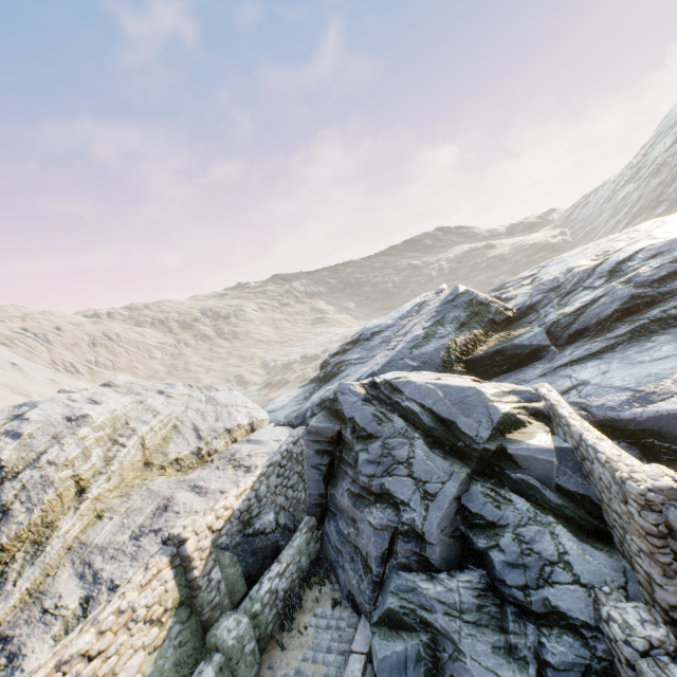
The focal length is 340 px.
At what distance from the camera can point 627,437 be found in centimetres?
870

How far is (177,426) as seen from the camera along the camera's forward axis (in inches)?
600

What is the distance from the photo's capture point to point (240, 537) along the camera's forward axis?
8742 mm

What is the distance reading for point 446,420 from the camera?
8.81 m

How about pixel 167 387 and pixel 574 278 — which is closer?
pixel 574 278

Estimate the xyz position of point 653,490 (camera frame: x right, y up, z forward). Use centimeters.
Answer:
(454, -219, 489)

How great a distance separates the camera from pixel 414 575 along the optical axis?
7012 millimetres

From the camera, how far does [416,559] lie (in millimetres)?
7160

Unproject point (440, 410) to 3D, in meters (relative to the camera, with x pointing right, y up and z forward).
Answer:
(2.71, -1.92, 8.98)

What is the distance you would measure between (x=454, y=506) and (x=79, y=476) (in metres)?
11.7

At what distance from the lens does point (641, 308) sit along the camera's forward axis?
12.2m

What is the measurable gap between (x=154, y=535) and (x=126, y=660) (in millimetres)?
3311

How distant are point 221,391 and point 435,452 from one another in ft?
45.4

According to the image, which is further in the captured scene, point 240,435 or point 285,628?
point 240,435

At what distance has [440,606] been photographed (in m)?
6.25

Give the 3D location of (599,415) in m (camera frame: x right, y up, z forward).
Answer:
(6.94, -2.04, 9.01)

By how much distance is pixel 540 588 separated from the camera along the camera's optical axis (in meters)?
6.15

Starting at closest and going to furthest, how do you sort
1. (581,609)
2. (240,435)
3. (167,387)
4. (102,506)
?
1. (581,609)
2. (102,506)
3. (240,435)
4. (167,387)

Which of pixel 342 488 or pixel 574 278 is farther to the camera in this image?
pixel 574 278

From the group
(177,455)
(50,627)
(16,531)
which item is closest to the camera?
(50,627)

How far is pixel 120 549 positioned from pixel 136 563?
1.04 metres

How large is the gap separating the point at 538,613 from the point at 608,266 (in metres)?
14.0

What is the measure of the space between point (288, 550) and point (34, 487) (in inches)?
313
